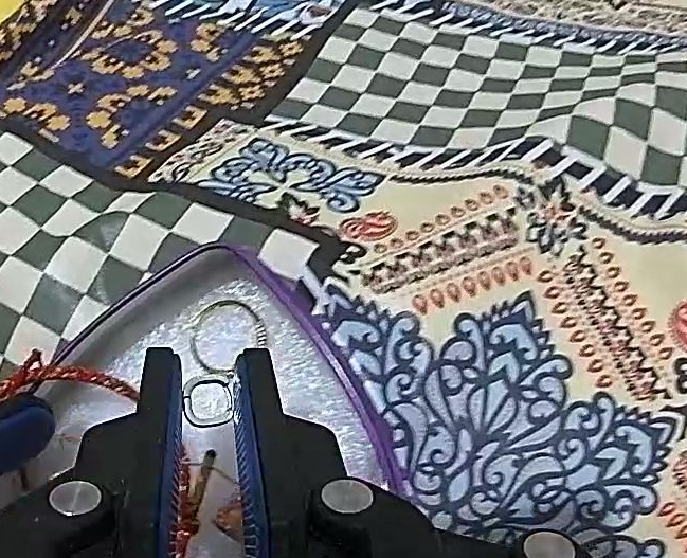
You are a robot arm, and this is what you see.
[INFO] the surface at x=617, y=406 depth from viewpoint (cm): 16.9
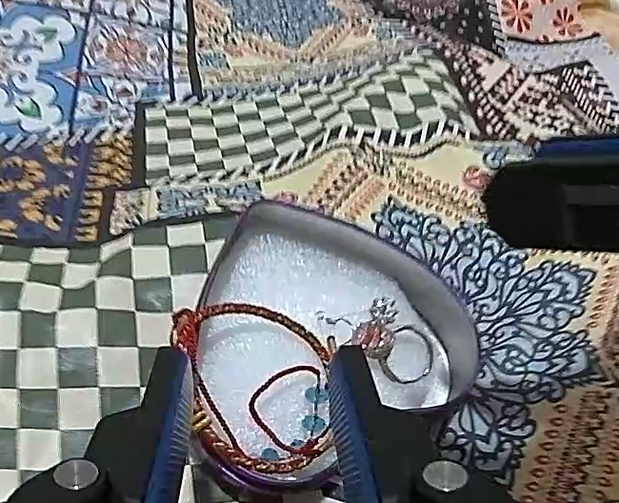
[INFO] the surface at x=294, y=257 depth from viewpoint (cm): 21.7
